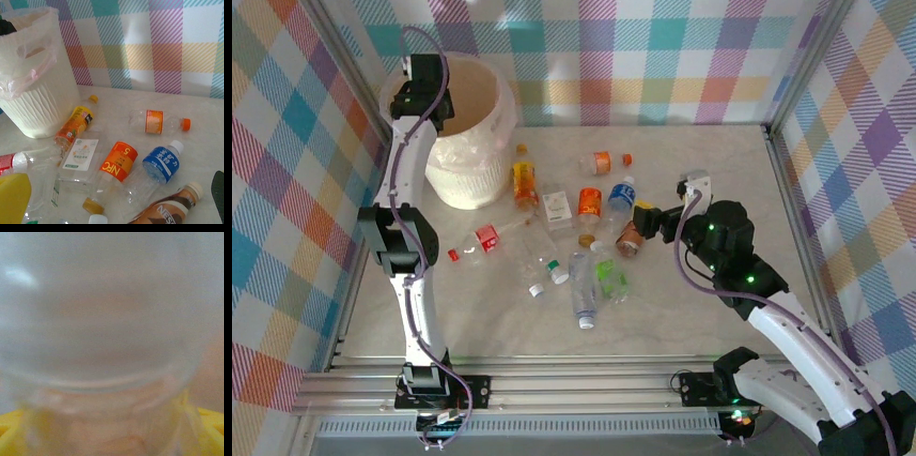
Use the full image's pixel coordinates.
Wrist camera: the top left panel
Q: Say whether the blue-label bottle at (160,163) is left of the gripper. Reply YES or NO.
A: NO
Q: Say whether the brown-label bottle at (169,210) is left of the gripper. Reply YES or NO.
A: NO
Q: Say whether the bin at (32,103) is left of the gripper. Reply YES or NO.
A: YES
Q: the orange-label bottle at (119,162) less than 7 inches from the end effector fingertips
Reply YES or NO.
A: NO
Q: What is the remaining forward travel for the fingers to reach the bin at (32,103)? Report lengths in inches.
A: 14.2
